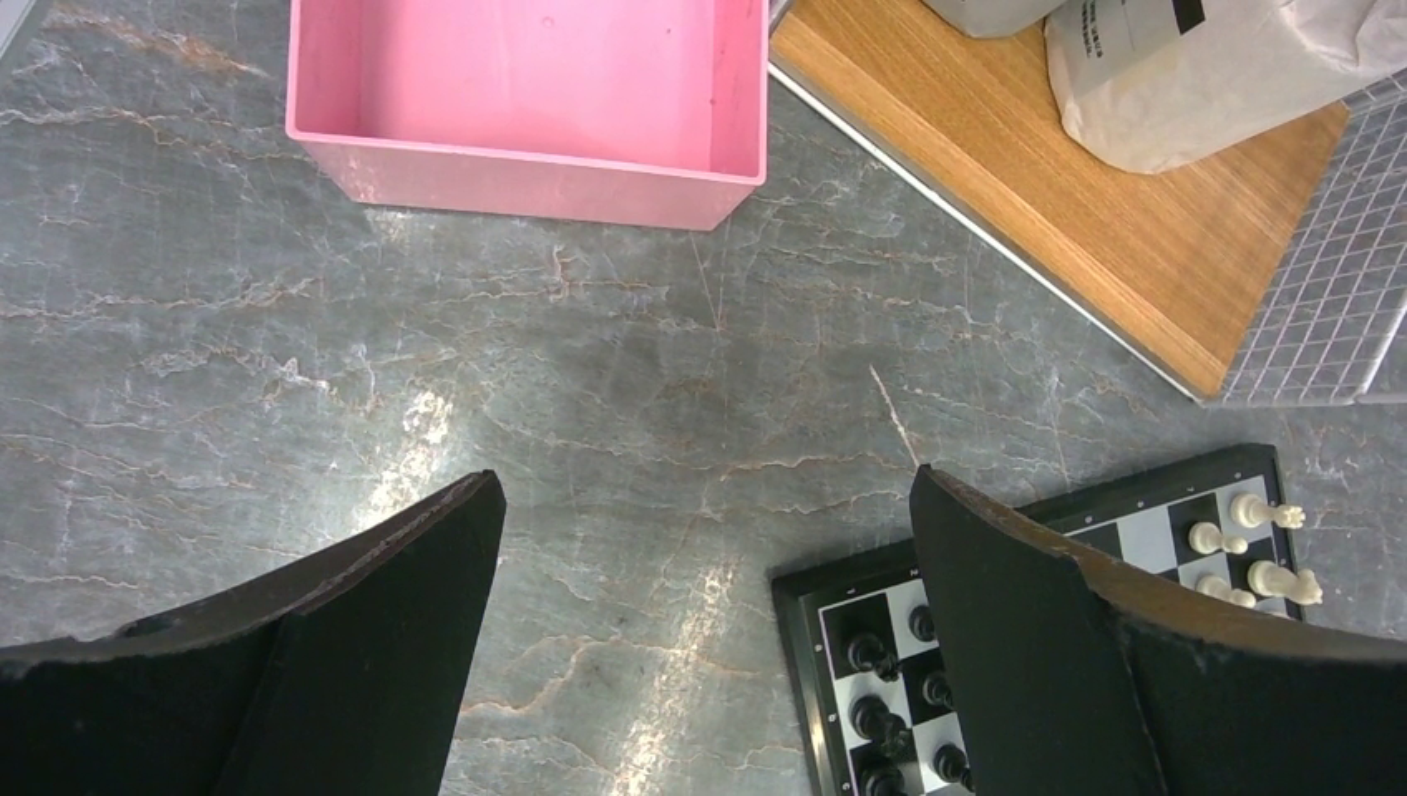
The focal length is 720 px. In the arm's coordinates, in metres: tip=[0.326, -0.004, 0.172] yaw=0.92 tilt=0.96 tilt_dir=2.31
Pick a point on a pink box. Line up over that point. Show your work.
Pink box: at (564, 108)
Where the gripper would land: (614, 464)
Gap right in the picture ≈ -0.022 m
Gap up in the picture ≈ 0.150 m
Picture right, in the arm's axes = (cos(yaw), sin(yaw)) = (cos(0.92), sin(0.92)) = (0.606, 0.796)
Picture up, in the arm's axes = (-sin(yaw), cos(yaw)) = (-0.796, 0.606)
Move = gap right * picture right + gap up * picture up = -0.022 * (0.606, 0.796) + 0.150 * (-0.796, 0.606) = (-0.133, 0.073) m
Goal = tip + move = (0.326, -0.004) + (-0.133, 0.073) = (0.193, 0.069) m
Distance to move = sqrt((-0.133)^2 + 0.073^2) = 0.152 m
Lined up before moving (within 0.02 m)? 0.152 >= 0.02, so no
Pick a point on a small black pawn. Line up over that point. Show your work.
Small black pawn: at (944, 762)
Where the gripper would land: (614, 464)
Gap right in the picture ≈ 0.148 m
Gap up in the picture ≈ -0.136 m
Picture right, in the arm's axes = (cos(yaw), sin(yaw)) = (cos(0.92), sin(0.92)) = (0.606, 0.796)
Picture up, in the arm's axes = (-sin(yaw), cos(yaw)) = (-0.796, 0.606)
Move = gap right * picture right + gap up * picture up = 0.148 * (0.606, 0.796) + (-0.136) * (-0.796, 0.606) = (0.198, 0.035) m
Goal = tip + move = (0.326, -0.004) + (0.198, 0.035) = (0.524, 0.031) m
Distance to move = sqrt(0.198^2 + 0.035^2) = 0.201 m
Lined up before moving (within 0.02 m)? 0.201 >= 0.02, so no
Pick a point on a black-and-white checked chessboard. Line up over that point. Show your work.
Black-and-white checked chessboard: at (1130, 514)
Where the gripper would land: (614, 464)
Gap right in the picture ≈ 0.252 m
Gap up in the picture ≈ -0.028 m
Picture right, in the arm's axes = (cos(yaw), sin(yaw)) = (cos(0.92), sin(0.92)) = (0.606, 0.796)
Picture up, in the arm's axes = (-sin(yaw), cos(yaw)) = (-0.796, 0.606)
Move = gap right * picture right + gap up * picture up = 0.252 * (0.606, 0.796) + (-0.028) * (-0.796, 0.606) = (0.175, 0.184) m
Goal = tip + move = (0.326, -0.004) + (0.175, 0.184) = (0.501, 0.180) m
Distance to move = sqrt(0.175^2 + 0.184^2) = 0.254 m
Lined up before moving (within 0.02 m)? 0.254 >= 0.02, so no
